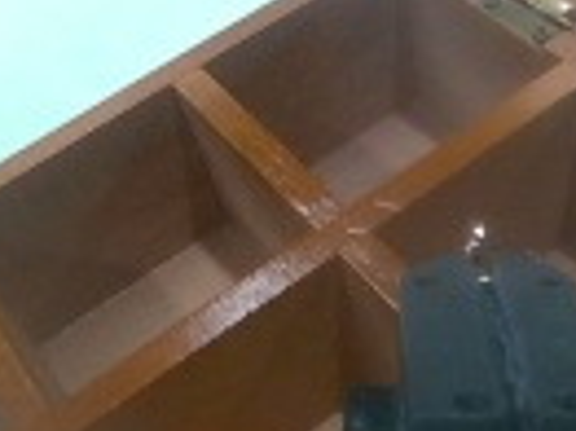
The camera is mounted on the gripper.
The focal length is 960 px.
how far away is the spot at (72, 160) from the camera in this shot Around 210 millimetres.
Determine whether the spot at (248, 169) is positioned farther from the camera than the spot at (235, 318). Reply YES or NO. YES.
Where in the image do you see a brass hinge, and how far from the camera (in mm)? (534, 6), 205 millimetres
